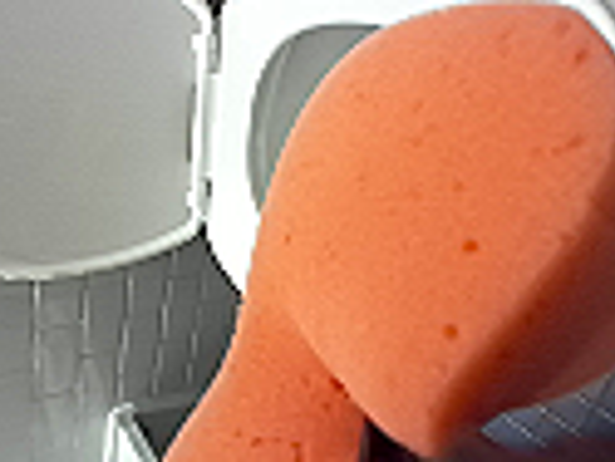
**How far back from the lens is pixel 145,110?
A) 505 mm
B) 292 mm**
A

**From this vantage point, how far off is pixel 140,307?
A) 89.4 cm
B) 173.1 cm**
A

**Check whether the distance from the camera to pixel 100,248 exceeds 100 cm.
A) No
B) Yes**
A

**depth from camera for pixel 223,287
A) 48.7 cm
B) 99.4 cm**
B

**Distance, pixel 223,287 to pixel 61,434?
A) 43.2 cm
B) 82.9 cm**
A

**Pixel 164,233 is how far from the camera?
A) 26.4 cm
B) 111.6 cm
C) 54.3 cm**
C

